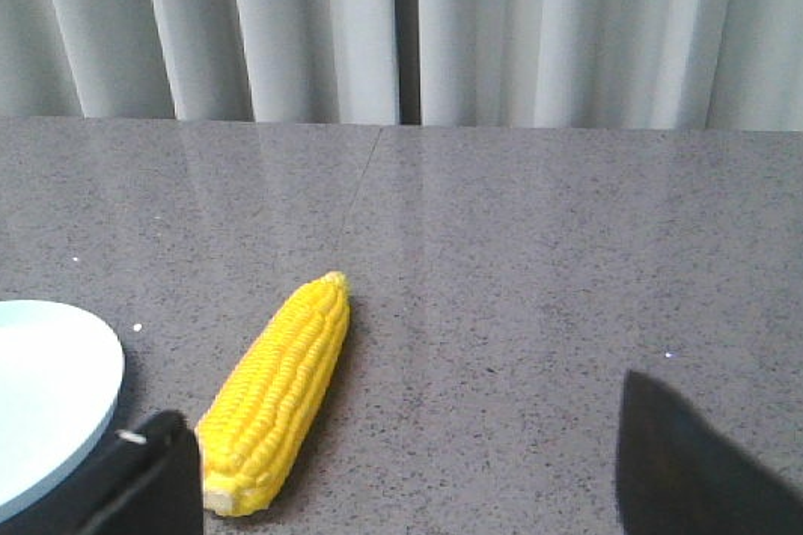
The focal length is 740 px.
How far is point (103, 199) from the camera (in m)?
0.65
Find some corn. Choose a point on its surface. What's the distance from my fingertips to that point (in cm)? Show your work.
Where the fingertips would meet: pixel (418, 459), depth ~ 11.7 cm
Corn: pixel (250, 431), depth ~ 34.6 cm
Ahead = object depth - fingertip depth = 34.6 - 11.7 = 22.9 cm
Right of the fingertips ~ -7.2 cm
Down from the fingertips ~ 5.0 cm
Distance = sqrt(ahead**2 + right**2 + down**2) = sqrt(22.9**2 + (-7.2)**2 + 5.0**2) = 24.5 cm
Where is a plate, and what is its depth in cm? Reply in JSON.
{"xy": [20, 374], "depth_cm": 44.9}
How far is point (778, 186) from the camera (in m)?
0.62
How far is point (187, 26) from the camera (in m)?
0.75
